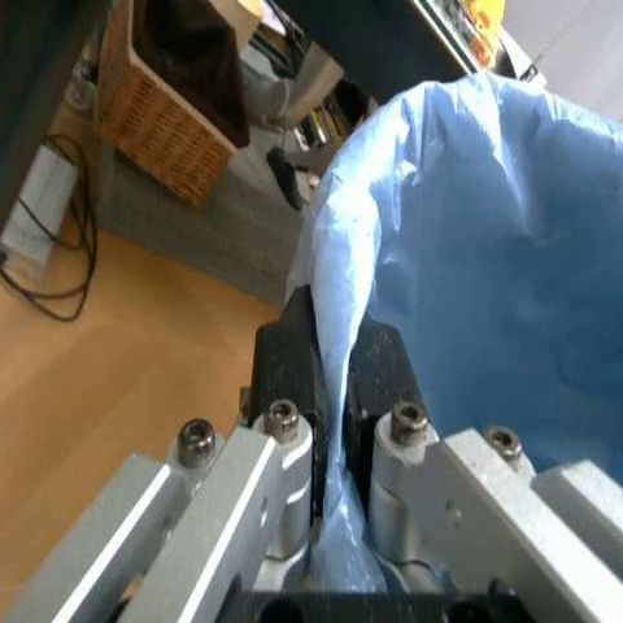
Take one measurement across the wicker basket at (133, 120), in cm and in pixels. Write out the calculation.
Actual span ≈ 18.4 cm
Opposite edges: (107, 139), (174, 92)
Span in pixels = √((174 − 107)² + (139 − 92)²) = 82 px
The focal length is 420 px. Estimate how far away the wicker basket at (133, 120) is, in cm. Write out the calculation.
Distance from the camera = focal length × actual span ÷ span in pixels = 420 × 18.4 ÷ 82 = 94.2 cm
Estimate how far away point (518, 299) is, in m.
0.186
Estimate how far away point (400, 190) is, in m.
0.147
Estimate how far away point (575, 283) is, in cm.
18.0
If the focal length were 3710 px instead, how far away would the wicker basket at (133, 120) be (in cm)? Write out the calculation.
Distance from the camera = focal length × actual span ÷ span in pixels = 3710 × 18.4 ÷ 82 = 832.5 cm
